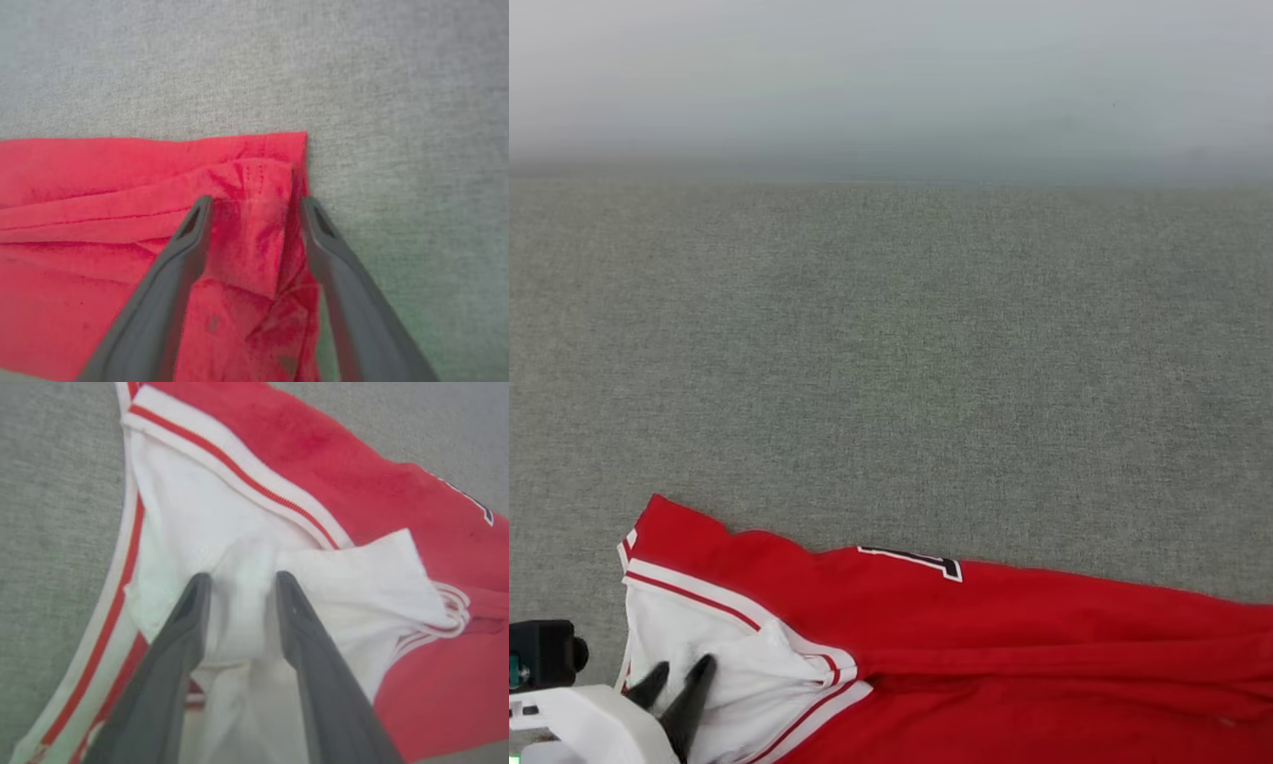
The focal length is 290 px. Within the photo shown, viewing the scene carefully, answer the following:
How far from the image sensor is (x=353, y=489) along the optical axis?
0.482 ft

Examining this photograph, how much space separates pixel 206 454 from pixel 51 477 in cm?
5.9

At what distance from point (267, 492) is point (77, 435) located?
0.079 metres

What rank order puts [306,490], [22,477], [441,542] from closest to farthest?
[22,477]
[306,490]
[441,542]

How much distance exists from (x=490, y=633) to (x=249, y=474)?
18.6 centimetres

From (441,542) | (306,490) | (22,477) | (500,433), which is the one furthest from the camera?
(500,433)

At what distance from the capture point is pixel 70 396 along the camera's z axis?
0.349ft

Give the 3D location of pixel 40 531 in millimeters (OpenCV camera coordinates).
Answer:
(-74, -14, 97)

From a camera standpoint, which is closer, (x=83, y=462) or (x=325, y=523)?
(x=83, y=462)

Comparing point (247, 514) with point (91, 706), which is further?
point (247, 514)

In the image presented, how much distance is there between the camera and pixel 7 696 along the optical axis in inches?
3.55

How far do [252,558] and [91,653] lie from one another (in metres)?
0.068

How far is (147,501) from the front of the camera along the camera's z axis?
10.9 centimetres

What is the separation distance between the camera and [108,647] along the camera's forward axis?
0.336 ft

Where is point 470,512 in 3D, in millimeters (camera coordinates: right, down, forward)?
(130, -36, 170)

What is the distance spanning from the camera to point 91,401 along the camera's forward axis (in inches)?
4.30

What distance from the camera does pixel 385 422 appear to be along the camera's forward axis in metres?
0.177

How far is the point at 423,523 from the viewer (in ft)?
0.532

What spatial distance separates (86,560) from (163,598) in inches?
1.18

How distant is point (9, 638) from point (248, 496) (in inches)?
3.96

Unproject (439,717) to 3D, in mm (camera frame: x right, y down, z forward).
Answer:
(106, 84, 166)

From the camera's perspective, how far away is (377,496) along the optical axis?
0.498ft
